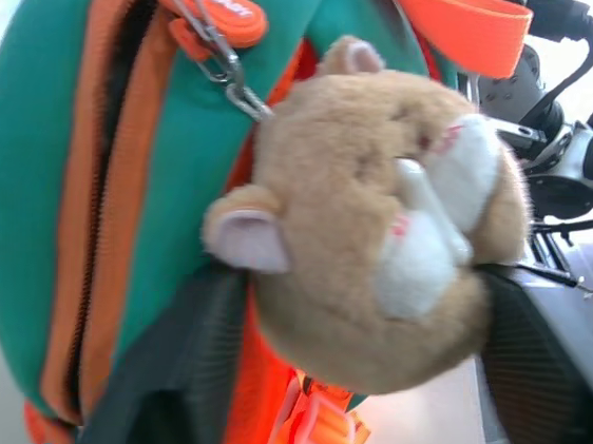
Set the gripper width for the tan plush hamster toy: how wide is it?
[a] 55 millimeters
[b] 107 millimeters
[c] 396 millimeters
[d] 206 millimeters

a

